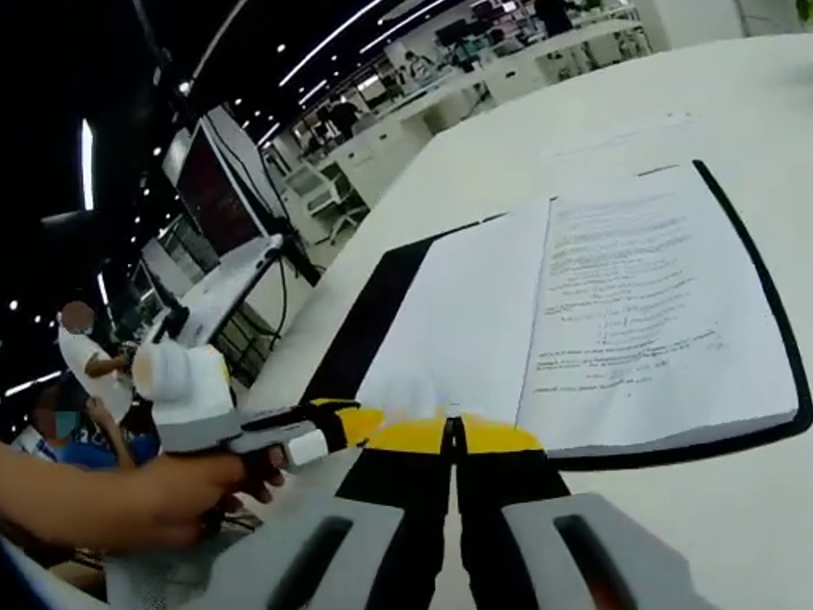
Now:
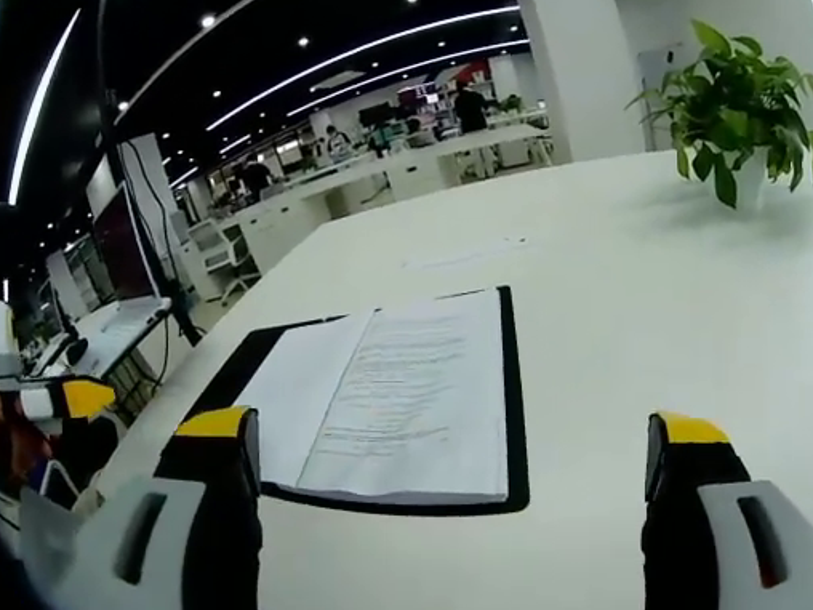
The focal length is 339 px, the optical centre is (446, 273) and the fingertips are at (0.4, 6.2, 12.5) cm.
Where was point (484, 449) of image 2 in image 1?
[768, 351]
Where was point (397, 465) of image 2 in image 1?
[663, 392]
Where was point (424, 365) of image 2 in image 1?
[649, 255]
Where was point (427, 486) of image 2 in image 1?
[716, 416]
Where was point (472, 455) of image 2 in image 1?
[762, 361]
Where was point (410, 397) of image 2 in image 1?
[646, 297]
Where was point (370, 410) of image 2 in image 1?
[598, 321]
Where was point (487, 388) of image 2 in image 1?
[739, 273]
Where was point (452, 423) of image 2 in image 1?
[717, 323]
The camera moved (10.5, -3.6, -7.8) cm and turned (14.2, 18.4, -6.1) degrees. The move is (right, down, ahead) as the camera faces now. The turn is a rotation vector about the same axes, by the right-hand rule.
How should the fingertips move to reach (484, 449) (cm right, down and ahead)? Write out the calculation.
Same point in image 1: (768, 351)
Lens distortion: too large to triangulate
Estimated depth ≈ 23.8 cm
Right of the camera ≈ 2.9 cm
Down from the camera ≈ 13.7 cm
Offset = (right, down, depth) - fingertips = (2.9, 13.7, 23.8) - (0.4, 6.2, 12.5) = (2.5, 7.5, 11.3) cm
Would closing now pinch that exact spot? no
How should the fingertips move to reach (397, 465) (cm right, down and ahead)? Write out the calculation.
Same point in image 1: (663, 392)
Lens distortion: too large to triangulate
Estimated depth ≈ 24.3 cm
Right of the camera ≈ -4.0 cm
Down from the camera ≈ 15.7 cm
Offset = (right, down, depth) - fingertips = (-4.0, 15.7, 24.3) - (0.4, 6.2, 12.5) = (-4.4, 9.5, 11.8) cm
Would closing now pinch that exact spot? no
